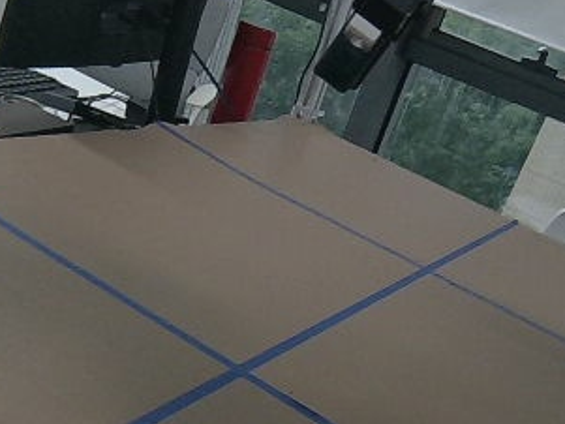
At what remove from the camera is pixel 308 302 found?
0.780 m

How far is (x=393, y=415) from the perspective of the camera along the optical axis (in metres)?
0.639

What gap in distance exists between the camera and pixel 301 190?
109.0 centimetres

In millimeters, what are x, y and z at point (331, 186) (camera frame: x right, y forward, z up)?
(64, 1155, 33)

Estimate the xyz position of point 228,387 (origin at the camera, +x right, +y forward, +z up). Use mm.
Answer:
(-38, 596, -122)

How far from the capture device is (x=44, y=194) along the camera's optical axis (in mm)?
803

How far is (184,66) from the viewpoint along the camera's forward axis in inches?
48.37

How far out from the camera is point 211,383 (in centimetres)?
59.4

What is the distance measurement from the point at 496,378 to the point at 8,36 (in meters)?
0.642

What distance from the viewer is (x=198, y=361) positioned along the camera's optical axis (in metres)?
0.615

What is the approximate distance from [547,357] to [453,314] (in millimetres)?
100

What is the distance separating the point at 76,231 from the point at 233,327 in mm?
172

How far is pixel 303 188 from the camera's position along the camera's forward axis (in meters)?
1.102

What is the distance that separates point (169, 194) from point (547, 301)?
456 mm

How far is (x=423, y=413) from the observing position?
2.158 feet

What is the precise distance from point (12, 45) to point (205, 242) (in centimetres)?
36.3

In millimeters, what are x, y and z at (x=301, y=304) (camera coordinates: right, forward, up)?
(17, 770, -83)
